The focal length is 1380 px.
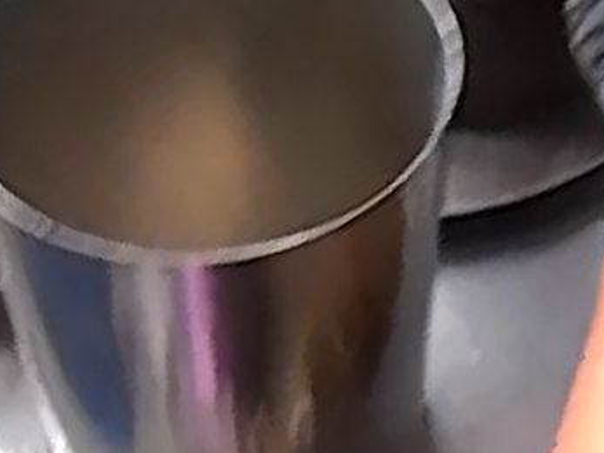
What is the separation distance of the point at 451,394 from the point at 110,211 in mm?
146

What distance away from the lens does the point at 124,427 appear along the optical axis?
1.324 feet

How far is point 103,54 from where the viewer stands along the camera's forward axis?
38.3cm

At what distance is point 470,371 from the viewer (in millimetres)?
475

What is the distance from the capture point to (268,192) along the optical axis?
1.312 feet

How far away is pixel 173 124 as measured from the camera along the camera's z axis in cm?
39.1

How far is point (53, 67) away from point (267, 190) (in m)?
0.07

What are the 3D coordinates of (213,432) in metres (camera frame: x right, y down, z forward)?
(-0.026, 0.060, 0.403)

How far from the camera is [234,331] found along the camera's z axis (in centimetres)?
39.3

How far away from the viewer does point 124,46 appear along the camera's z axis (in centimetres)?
38.3

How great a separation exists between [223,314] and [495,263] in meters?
0.13

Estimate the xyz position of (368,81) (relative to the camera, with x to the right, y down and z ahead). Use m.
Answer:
(0.019, -0.041, 0.389)

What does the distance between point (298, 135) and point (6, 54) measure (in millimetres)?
83

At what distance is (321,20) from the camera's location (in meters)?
0.38

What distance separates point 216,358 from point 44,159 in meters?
0.07

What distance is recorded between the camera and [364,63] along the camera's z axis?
387 mm

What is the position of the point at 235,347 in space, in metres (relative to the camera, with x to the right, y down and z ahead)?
(-0.019, 0.034, 0.395)

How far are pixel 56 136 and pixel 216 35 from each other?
52 millimetres
